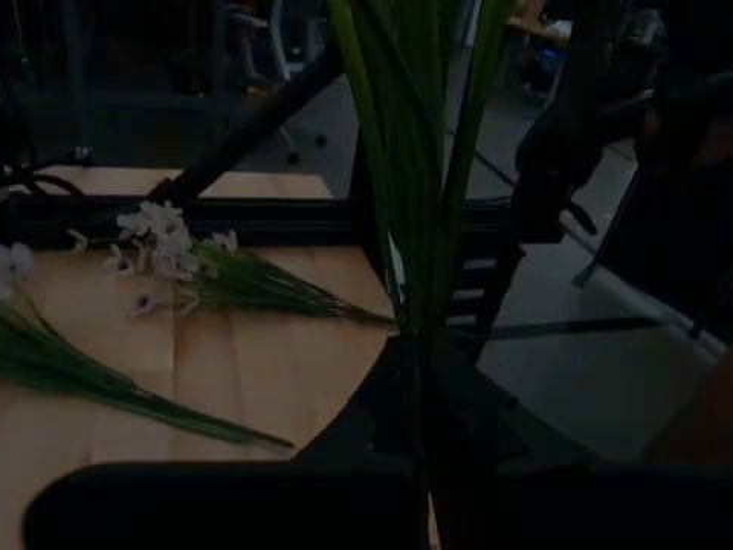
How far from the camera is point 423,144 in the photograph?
8.8 cm

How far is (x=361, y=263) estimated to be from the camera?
20.91 inches

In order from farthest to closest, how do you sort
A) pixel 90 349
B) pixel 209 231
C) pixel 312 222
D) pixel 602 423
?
pixel 602 423, pixel 312 222, pixel 209 231, pixel 90 349

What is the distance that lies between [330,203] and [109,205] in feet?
0.75

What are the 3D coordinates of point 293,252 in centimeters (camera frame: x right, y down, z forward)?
(-7.7, -2.3, 52.8)

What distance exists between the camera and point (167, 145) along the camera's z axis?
9.025 ft

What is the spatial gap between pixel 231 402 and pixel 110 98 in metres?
2.63

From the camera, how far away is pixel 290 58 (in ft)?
9.21

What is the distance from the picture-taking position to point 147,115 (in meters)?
2.89

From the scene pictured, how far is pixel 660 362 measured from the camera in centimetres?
196.5

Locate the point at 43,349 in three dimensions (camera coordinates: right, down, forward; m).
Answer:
(-0.219, 0.050, 0.338)

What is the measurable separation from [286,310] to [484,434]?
388 mm

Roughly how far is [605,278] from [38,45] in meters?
3.26

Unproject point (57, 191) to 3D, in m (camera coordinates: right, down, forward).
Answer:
(-0.308, -0.083, 0.497)

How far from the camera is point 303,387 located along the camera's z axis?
0.37m

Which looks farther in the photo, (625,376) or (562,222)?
(625,376)

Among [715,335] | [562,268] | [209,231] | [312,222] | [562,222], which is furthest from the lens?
[562,268]

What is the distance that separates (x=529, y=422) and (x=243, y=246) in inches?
18.71

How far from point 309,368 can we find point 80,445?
0.519 ft

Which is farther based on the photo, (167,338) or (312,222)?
(312,222)

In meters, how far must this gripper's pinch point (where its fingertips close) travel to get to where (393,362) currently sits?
0.02

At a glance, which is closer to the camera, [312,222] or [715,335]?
[312,222]

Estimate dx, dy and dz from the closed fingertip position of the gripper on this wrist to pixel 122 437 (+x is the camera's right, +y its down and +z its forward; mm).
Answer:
(-166, 82, 202)

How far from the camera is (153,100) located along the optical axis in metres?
2.65

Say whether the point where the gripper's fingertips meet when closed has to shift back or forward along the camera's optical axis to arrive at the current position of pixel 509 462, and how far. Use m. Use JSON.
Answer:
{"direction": "back", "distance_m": 0.051}

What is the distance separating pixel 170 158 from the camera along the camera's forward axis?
2.66 metres

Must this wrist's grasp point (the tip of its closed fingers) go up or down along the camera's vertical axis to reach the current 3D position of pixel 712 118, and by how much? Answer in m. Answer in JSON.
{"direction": "up", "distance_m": 0.128}
